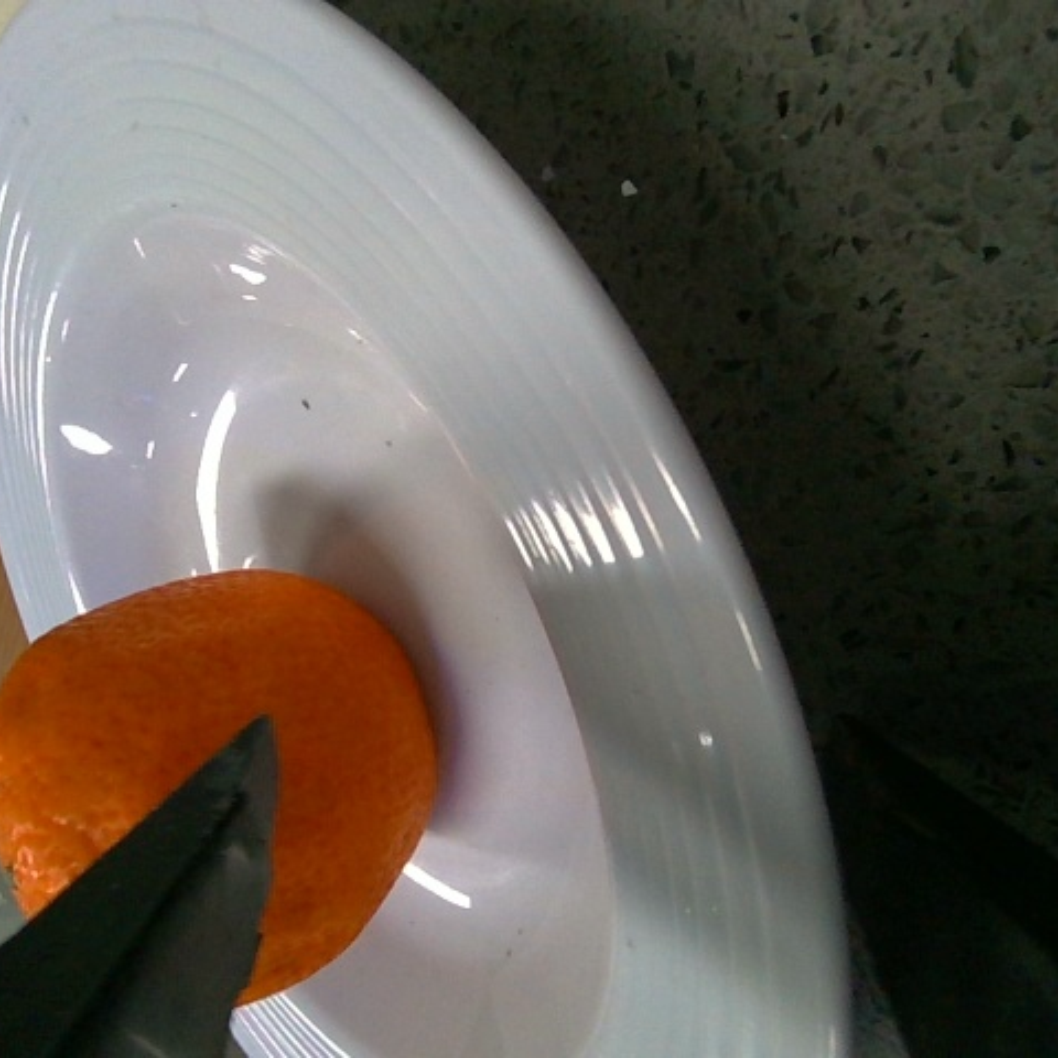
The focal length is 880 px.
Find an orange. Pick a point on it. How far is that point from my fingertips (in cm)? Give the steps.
Where the fingertips would meet: at (530, 737), depth ≈ 10.0 cm
Orange: at (199, 706), depth ≈ 12.5 cm
Ahead = object depth - fingertip depth = 12.5 - 10.0 = 2.5 cm
Right of the fingertips ≈ -4.5 cm
Down from the fingertips ≈ 0.1 cm
Straight-line distance = √(ahead² + right² + down²) = √(2.5² + (-4.5)² + 0.1²) = 5.1 cm
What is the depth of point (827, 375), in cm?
9.0
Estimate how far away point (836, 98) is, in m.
0.081
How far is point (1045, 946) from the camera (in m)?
0.068
